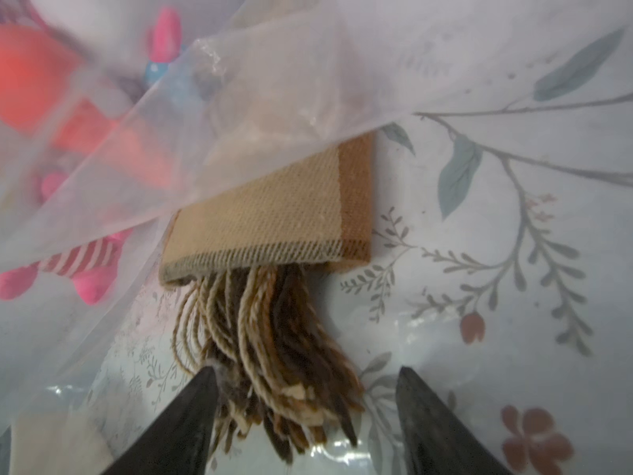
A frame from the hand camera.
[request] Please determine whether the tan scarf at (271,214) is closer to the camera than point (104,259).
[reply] Yes.
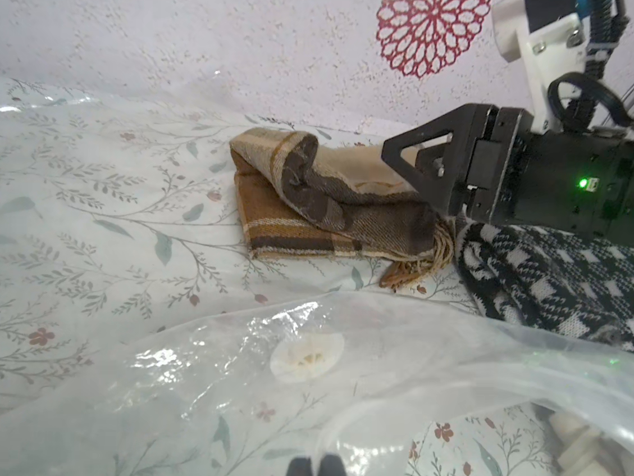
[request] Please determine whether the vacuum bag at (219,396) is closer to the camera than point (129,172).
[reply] Yes.
